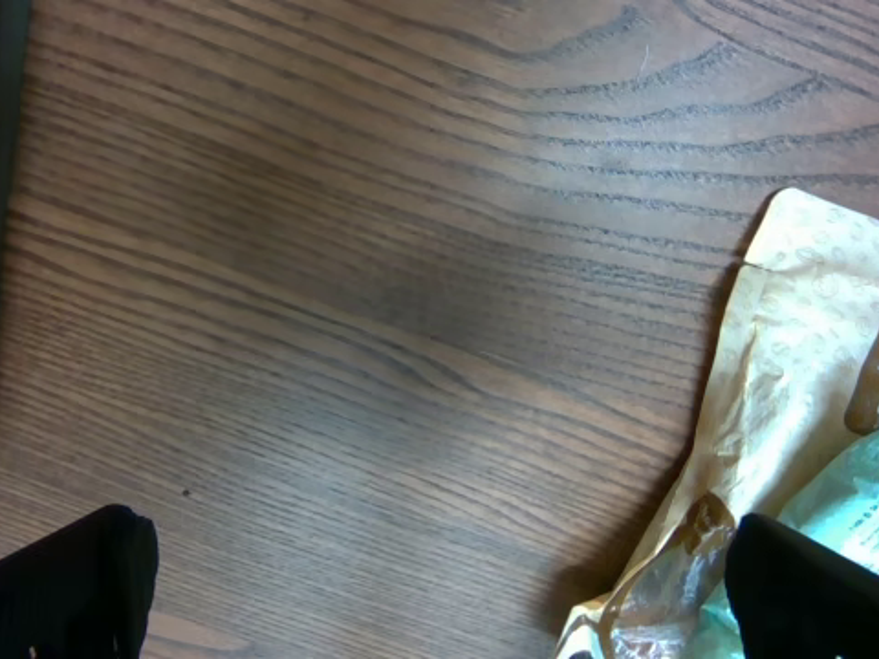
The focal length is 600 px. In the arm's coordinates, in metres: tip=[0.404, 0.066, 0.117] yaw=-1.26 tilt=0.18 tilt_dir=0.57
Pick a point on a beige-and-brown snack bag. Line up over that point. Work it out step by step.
Beige-and-brown snack bag: pixel (867, 332)
Where the gripper would land: (446, 329)
Offset right in the image ~ 0.134 m
Offset up in the image ~ 0.007 m
Image right, in the arm's axes = (cos(yaw), sin(yaw)) = (cos(-1.26), sin(-1.26)) = (0.306, -0.952)
Image up, in the arm's axes = (-sin(yaw), cos(yaw)) = (0.952, 0.306)
Move = offset right * image right + offset up * image up = 0.134 * (0.306, -0.952) + 0.007 * (0.952, 0.306) = (0.048, -0.125) m
Target = tip + move = (0.404, 0.066) + (0.048, -0.125) = (0.452, -0.059) m
Length of the move = sqrt(0.048**2 + (-0.125)**2) = 0.134 m
Already lined up (within 0.02 m)? 0.134 >= 0.02, so no
